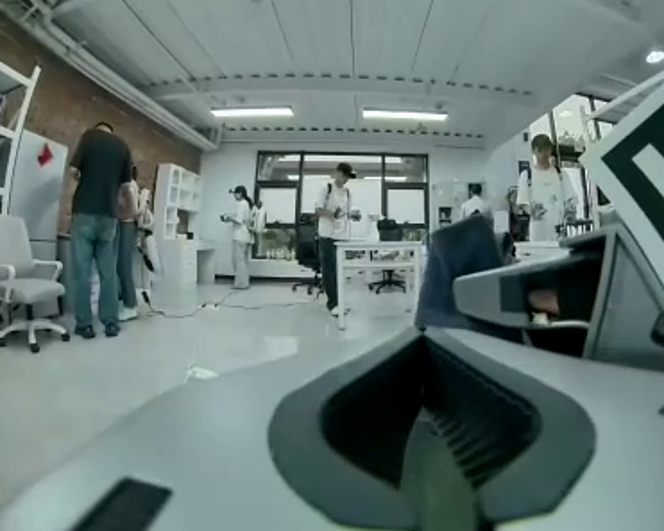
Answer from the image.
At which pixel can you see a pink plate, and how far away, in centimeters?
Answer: no pink plate in this image
Estimate the camera's range to the spot at pixel (246, 126). [centimeters] Just the number.
Answer: 477
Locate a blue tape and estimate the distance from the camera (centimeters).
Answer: not visible
Answer this for the image: the dark cloth near (455, 256) closer to the camera than the spot at pixel (482, 174)? Answer yes or no.
Answer: yes
